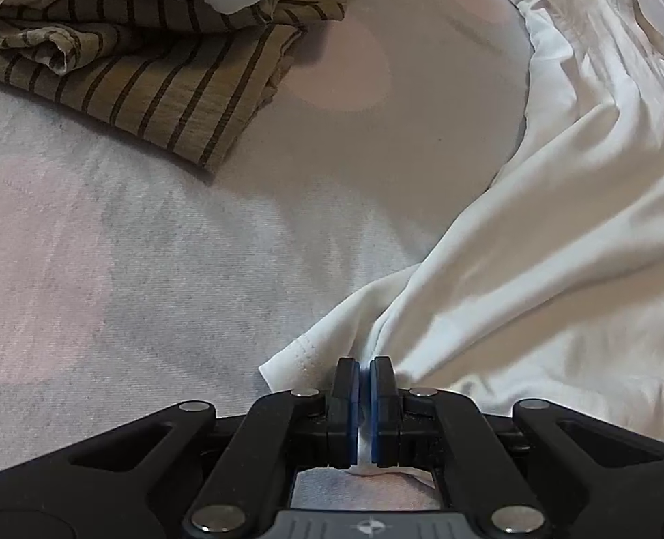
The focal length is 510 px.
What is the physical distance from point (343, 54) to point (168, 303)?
0.512 ft

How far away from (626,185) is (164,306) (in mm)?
298

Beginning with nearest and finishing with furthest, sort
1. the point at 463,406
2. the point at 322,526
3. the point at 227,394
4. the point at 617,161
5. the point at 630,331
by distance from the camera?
the point at 322,526 < the point at 463,406 < the point at 227,394 < the point at 630,331 < the point at 617,161

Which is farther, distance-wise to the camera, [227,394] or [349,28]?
[349,28]

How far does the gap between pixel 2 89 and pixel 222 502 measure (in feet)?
0.55

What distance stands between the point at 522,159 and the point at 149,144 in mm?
189

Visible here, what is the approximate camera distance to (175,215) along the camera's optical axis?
6.50 inches

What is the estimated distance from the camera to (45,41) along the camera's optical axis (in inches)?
5.53

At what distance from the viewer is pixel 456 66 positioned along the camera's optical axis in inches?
10.97

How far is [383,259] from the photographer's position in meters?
0.20

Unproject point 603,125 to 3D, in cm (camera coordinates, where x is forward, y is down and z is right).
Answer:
(30.1, -9.8, 18.3)

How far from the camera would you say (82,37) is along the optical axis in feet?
0.46

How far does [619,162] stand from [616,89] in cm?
14.0

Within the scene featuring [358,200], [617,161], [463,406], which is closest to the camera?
[463,406]

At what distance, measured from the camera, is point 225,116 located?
6.64 inches

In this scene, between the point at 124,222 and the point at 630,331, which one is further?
the point at 630,331

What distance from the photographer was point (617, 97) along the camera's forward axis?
368 mm

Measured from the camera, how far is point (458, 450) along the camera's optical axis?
0.08 meters

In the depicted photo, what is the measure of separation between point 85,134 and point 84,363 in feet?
0.26

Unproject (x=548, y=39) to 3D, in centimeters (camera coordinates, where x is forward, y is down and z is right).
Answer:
(32.3, -16.9, 15.7)

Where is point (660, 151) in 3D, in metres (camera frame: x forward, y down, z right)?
(0.361, -0.100, 0.279)

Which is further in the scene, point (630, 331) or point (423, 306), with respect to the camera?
point (630, 331)

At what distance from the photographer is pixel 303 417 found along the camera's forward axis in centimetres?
10.4
